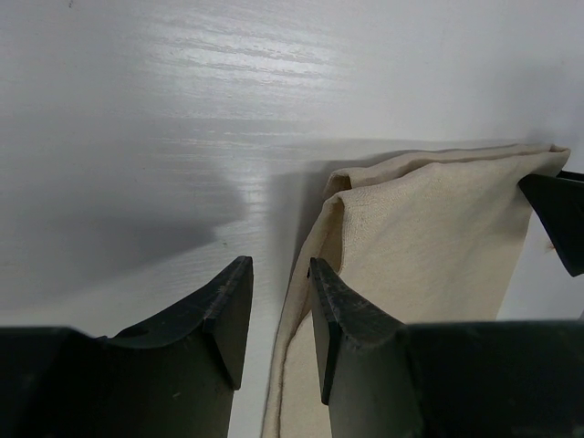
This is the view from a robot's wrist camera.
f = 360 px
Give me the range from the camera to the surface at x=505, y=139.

259 mm

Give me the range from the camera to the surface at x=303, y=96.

154 mm

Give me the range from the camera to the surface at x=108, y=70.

112 mm

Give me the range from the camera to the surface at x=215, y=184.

148 mm

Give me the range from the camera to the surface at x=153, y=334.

72 mm

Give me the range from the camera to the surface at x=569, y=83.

278 mm

